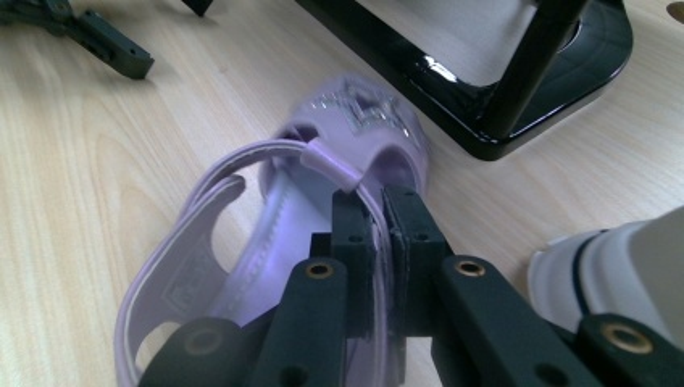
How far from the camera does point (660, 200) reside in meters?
0.181

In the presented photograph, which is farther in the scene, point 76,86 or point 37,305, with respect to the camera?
point 76,86

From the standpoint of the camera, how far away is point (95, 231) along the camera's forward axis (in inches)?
6.39

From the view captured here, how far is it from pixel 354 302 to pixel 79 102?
0.224m

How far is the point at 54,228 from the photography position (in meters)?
0.163

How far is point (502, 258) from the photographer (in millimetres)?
160

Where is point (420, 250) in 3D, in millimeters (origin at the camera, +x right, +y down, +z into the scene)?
(17, 13, 76)

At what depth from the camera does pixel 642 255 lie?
0.110m

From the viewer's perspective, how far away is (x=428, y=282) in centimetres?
7.8

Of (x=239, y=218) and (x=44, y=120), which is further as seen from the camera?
(x=44, y=120)

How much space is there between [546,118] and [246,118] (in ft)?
0.564

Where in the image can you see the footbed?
[266,242]

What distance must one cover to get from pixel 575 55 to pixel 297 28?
7.53 inches

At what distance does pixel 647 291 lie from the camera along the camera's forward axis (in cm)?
10.4

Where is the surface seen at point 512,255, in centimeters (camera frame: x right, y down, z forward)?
(7.9, 2.9, 16.1)

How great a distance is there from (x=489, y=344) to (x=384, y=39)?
8.62 inches

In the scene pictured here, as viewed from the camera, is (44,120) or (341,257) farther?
(44,120)

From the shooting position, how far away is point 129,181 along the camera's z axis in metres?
0.179
